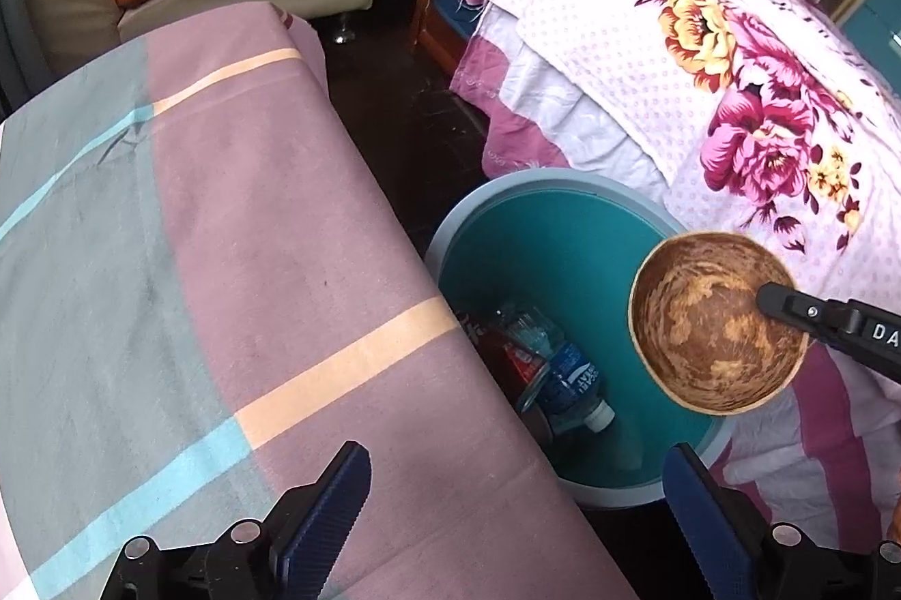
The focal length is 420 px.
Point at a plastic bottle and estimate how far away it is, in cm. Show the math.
Location: (568, 399)
Edges: (526, 303), (590, 430)
Apparent size = √((590 - 526)² + (430 - 303)²) = 142 px
Actual size ≈ 14.0 cm
Distance = focal length · actual size / apparent size = 420 · 14.0 / 142 = 41.4 cm
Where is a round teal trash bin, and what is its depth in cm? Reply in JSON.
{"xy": [553, 238], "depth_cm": 34.7}
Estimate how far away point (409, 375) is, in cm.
15.2
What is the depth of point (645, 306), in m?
0.217
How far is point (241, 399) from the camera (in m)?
0.128
